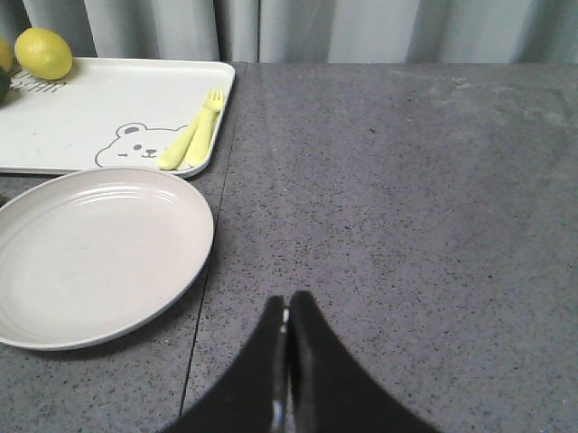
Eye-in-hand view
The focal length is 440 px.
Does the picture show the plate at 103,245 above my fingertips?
Yes.
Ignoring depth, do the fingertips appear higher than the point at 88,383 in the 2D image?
Yes.
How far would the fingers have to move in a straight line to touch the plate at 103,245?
Around 0.324 m to the plate at 103,245.
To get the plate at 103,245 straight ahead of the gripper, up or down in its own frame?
The gripper should go down.
